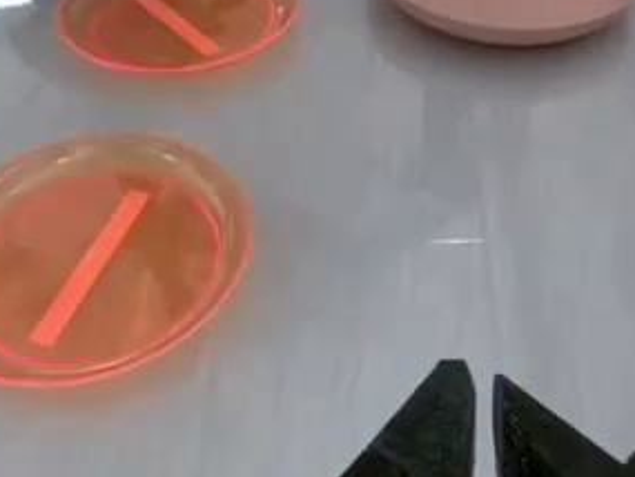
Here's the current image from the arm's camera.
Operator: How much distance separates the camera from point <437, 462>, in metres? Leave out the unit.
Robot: 0.071
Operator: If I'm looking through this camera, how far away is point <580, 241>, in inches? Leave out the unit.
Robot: 14.1
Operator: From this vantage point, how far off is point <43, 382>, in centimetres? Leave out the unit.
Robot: 32.5
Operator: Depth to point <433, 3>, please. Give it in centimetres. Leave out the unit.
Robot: 50.4
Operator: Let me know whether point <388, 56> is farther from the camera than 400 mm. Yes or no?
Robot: Yes
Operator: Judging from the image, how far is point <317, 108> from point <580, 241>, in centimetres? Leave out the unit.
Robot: 17.7
